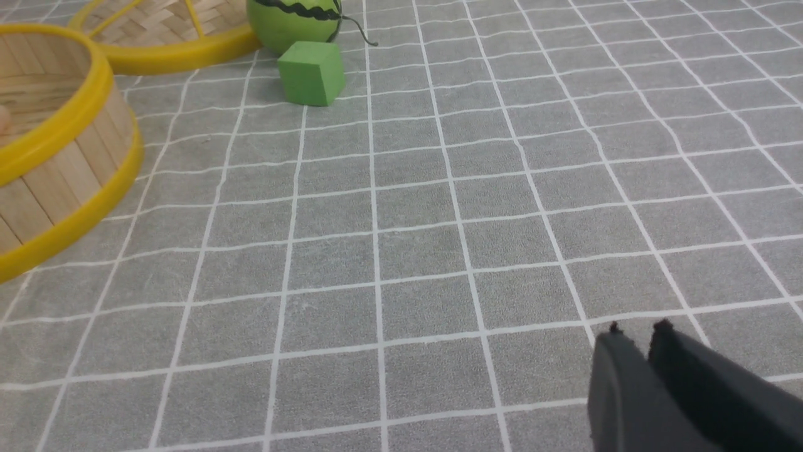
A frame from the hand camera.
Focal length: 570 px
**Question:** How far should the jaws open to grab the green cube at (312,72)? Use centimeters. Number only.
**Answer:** 5

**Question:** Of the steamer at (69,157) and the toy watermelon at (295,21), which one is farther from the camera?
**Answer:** toy watermelon

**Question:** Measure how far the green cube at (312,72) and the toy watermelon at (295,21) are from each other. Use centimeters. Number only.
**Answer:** 7

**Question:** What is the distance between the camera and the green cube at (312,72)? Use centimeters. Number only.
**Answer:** 42

